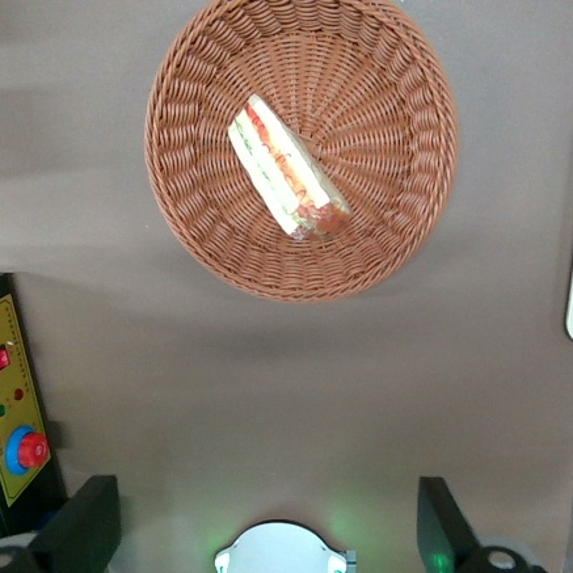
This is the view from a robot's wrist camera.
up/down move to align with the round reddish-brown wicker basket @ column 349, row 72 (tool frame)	up 23.3 cm
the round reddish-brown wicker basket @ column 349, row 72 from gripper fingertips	43.5 cm
